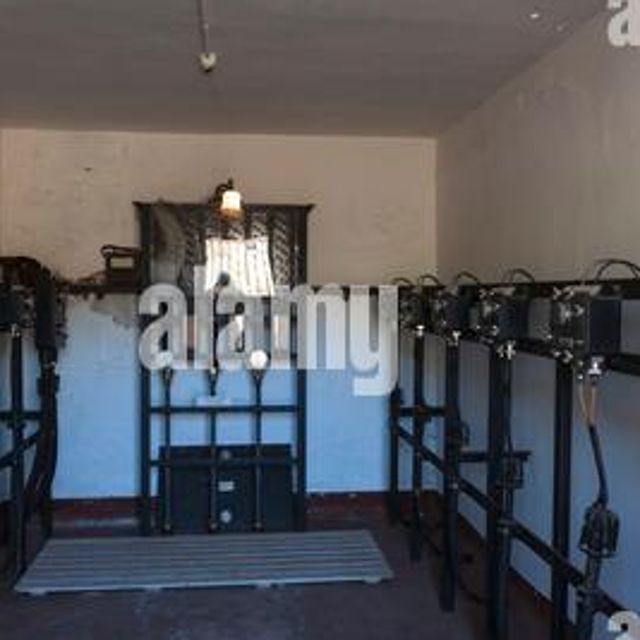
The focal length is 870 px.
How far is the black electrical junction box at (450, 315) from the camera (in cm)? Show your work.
Endpoints: (450, 287), (450, 337)
True span: about 16.7 cm
Apparent span = 337 - 287 = 50 px
Distance from the camera = focal length * true span / apparent span = 870 * 16.7 / 50 = 290.6 cm
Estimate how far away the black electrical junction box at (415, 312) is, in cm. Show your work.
Endpoints: (413, 285), (415, 333)
True span: about 19.5 cm
Apparent span = sqrt((415 - 413)^2 + (333 - 285)^2) = 48 px
Distance from the camera = focal length * true span / apparent span = 870 * 19.5 / 48 = 353.4 cm
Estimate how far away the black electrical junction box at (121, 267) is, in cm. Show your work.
Endpoints: (121, 245), (121, 288)
True span: about 20.4 cm
Apparent span = 288 - 245 = 43 px
Distance from the camera = focal length * true span / apparent span = 870 * 20.4 / 43 = 412.7 cm
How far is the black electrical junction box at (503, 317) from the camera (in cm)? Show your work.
Endpoints: (471, 314), (528, 314)
True span: about 15.7 cm
Apparent span = 528 - 471 = 57 px
Distance from the camera = focal length * true span / apparent span = 870 * 15.7 / 57 = 239.6 cm
